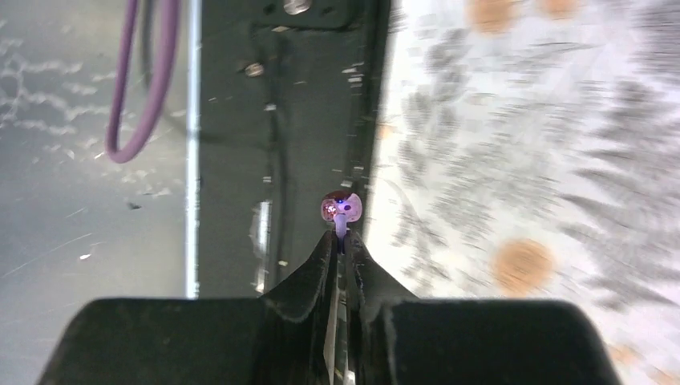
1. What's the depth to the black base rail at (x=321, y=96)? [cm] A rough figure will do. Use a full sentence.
The distance between the camera and the black base rail at (x=321, y=96) comes out to 25 centimeters.
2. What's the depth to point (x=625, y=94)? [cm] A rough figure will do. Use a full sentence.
The distance between the camera and point (x=625, y=94) comes out to 22 centimeters.
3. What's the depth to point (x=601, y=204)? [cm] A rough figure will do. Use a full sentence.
The distance between the camera and point (x=601, y=204) comes out to 23 centimeters.
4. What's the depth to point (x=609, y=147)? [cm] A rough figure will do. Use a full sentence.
The distance between the camera and point (x=609, y=147) comes out to 23 centimeters.
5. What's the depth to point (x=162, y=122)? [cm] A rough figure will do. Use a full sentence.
The distance between the camera and point (x=162, y=122) comes out to 27 centimeters.
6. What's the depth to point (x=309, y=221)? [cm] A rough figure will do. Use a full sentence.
The distance between the camera and point (x=309, y=221) comes out to 27 centimeters.
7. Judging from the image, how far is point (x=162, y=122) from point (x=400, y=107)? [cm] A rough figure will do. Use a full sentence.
As the crow flies, point (x=162, y=122) to point (x=400, y=107) is 18 centimeters.
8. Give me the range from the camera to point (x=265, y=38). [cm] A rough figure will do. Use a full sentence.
The depth of point (x=265, y=38) is 24 centimeters.
